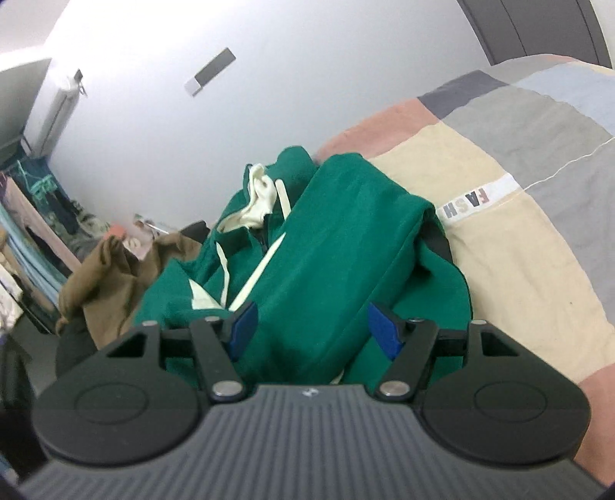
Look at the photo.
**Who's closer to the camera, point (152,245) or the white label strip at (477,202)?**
The white label strip at (477,202) is nearer.

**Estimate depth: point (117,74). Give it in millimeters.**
Roughly 1308 millimeters.

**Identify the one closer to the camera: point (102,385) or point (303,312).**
It's point (102,385).

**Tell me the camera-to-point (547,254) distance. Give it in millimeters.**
That's 163 millimeters.

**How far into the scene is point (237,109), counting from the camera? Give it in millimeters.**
I'd estimate 1508 millimeters.

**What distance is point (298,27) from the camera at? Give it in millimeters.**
The camera is 1237 millimeters from point (298,27).

